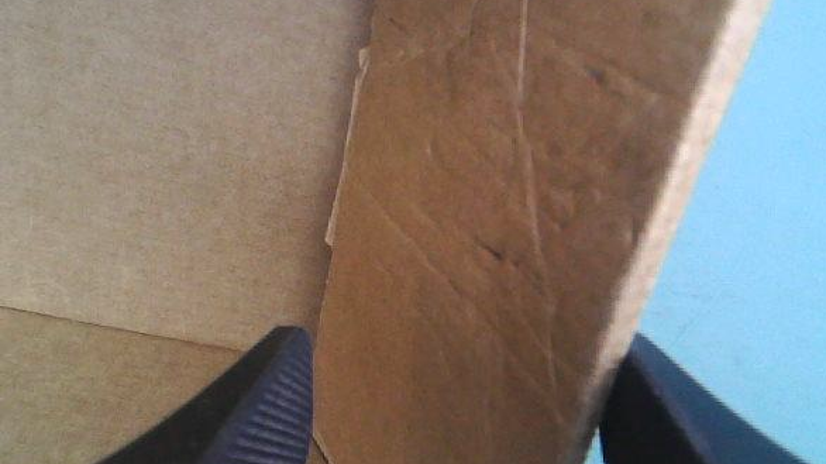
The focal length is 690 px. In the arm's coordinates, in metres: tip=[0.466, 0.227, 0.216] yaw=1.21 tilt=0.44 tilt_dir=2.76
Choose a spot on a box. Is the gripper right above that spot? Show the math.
Box: pixel (556, 37)
Going straight down, the gripper lands at: (455, 362)
Gap right in the image ≈ 0.015 m
Gap up in the image ≈ 0.059 m
Image right, in the arm's axes = (cos(yaw), sin(yaw)) = (cos(1.21), sin(1.21)) = (0.353, 0.936)
Image up, in the arm's axes = (-sin(yaw), cos(yaw)) = (-0.936, 0.353)
Move = gap right × image right + gap up × image up = 0.015 × (0.353, 0.936) + 0.059 × (-0.936, 0.353) = (-0.050, 0.035) m
Goal = tip + move = (0.466, 0.227) + (-0.050, 0.035) = (0.416, 0.262) m
Length of the move = √((-0.050)² + 0.035²) = 0.061 m
Lined up (within 0.02 m)? 0.061 ≥ 0.02, so no
